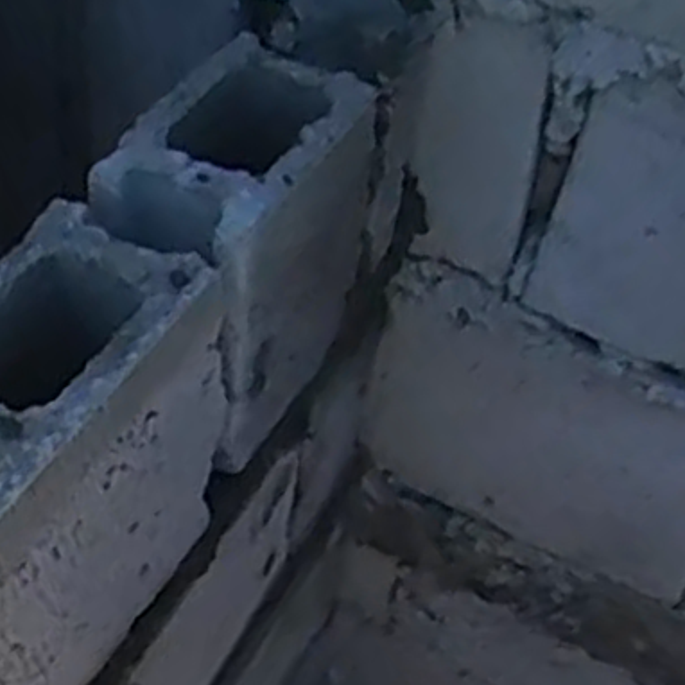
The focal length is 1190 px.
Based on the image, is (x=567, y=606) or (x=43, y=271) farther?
(x=567, y=606)

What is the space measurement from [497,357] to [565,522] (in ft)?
0.52

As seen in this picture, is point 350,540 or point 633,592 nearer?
point 633,592

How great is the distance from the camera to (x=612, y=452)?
888 millimetres

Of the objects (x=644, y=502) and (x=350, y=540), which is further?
(x=350, y=540)

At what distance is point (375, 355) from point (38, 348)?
41.6 cm

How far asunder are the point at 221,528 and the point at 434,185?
279 millimetres

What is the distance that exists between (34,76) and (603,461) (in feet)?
1.73

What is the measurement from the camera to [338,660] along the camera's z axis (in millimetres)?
1256

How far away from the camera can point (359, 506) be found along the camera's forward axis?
1.05 m

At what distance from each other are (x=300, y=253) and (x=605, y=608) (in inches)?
18.67

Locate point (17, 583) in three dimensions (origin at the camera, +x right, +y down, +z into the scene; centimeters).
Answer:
(-13.7, 10.2, 49.1)

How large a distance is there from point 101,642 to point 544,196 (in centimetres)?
40.5

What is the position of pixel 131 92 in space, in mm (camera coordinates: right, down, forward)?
(-159, -188, 901)

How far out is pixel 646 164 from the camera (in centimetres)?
74.5

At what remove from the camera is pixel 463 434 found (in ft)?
3.11

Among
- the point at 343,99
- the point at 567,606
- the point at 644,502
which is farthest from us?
the point at 567,606

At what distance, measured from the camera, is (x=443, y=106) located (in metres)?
0.79

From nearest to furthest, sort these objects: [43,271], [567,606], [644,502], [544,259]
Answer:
[43,271] → [544,259] → [644,502] → [567,606]

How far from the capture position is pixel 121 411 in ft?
1.72

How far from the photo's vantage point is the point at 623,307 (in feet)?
2.65

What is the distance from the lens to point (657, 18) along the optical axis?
0.68 metres

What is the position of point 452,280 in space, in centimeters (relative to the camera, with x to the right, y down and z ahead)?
(7.8, -4.4, 86.6)
